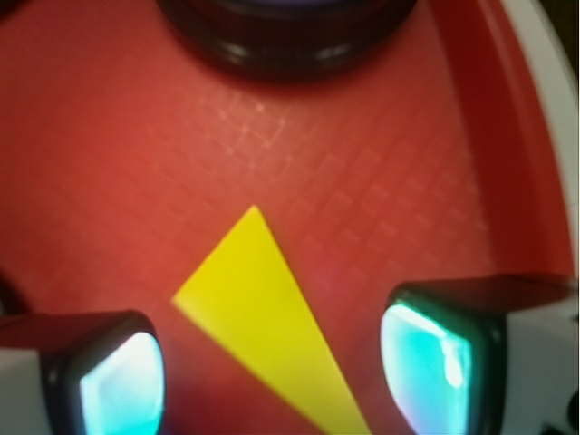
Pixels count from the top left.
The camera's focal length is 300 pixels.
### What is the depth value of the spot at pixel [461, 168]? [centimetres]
Roughly 9.7 centimetres from the viewpoint.

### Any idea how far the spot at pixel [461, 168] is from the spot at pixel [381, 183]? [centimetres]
Around 2.8 centimetres, point to point.

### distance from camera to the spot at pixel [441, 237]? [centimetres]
That's 9.6 centimetres.

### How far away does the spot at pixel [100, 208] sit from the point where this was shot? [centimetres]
Close to 9.7 centimetres.

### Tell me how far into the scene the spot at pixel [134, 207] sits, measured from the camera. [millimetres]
97 millimetres, roughly.

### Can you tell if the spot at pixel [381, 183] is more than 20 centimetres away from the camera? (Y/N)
N

